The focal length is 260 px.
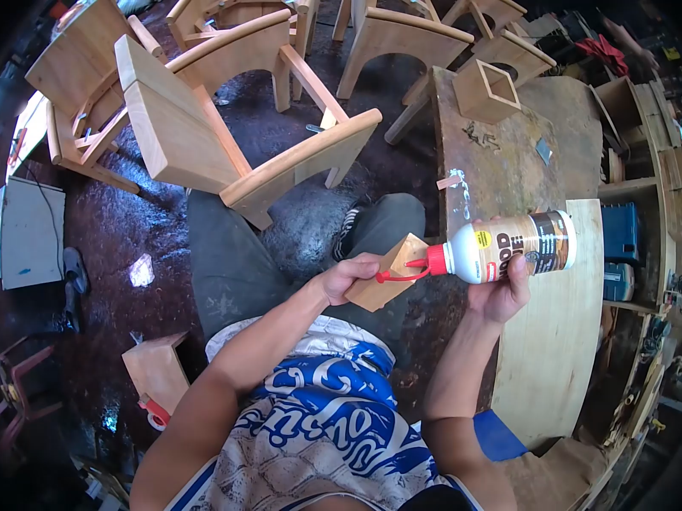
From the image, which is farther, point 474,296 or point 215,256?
point 215,256

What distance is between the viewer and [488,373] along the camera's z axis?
1262 millimetres

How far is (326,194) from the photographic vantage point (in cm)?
107.8

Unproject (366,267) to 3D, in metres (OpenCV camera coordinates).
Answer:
(0.034, 0.016, 0.342)

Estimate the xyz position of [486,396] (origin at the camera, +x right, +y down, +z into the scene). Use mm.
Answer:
(905, 870, 1273)

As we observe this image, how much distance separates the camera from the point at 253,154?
3.394 feet

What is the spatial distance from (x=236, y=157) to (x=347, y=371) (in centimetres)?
56.2

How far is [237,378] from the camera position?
0.342 m

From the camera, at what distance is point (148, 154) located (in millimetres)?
255

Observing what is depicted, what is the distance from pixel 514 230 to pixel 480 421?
1.598m

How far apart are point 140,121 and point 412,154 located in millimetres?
1153

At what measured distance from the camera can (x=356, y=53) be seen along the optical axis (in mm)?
744

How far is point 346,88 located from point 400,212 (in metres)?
0.821

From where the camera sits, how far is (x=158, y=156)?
25.6cm

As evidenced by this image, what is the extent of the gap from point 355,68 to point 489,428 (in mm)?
1958

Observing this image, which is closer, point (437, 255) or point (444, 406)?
point (437, 255)

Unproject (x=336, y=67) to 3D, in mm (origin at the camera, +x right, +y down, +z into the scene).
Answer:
(-30, -982, 1102)

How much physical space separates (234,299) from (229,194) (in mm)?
198

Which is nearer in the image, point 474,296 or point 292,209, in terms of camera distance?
point 474,296

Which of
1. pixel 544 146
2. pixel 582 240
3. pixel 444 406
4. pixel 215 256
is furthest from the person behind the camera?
pixel 582 240

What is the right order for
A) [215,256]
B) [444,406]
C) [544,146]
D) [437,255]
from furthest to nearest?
1. [544,146]
2. [215,256]
3. [444,406]
4. [437,255]

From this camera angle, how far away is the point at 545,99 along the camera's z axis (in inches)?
40.59

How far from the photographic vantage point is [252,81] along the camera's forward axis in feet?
3.341
